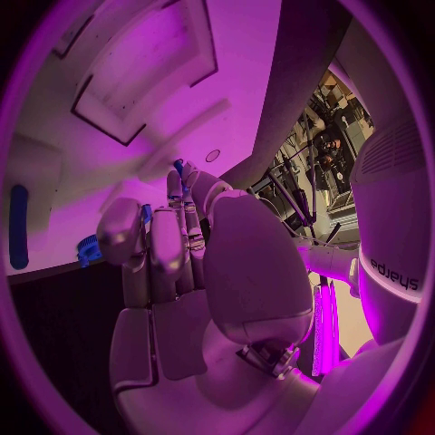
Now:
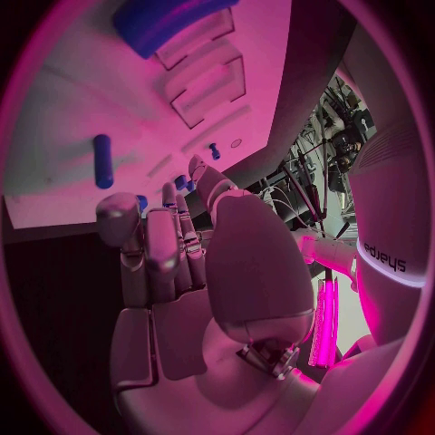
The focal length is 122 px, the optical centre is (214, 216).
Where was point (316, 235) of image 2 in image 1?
[309, 243]
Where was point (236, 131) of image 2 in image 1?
[211, 140]
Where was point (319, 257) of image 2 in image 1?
[314, 267]
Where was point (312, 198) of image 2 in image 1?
[300, 202]
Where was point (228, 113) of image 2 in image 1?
[197, 114]
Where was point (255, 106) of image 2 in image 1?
[235, 102]
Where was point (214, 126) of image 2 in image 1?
[177, 135]
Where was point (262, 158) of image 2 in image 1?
[246, 168]
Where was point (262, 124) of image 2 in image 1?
[246, 128]
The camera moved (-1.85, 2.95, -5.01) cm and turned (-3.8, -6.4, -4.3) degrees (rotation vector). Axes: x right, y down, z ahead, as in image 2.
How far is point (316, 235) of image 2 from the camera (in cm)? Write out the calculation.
Match in image 1: (309, 243)
Lens distortion: too large to triangulate
Depth by eye ≈ 41.0 cm
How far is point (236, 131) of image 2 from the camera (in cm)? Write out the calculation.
Match in image 1: (211, 140)
Lens distortion: too large to triangulate
Depth by eye ≈ 17.5 cm
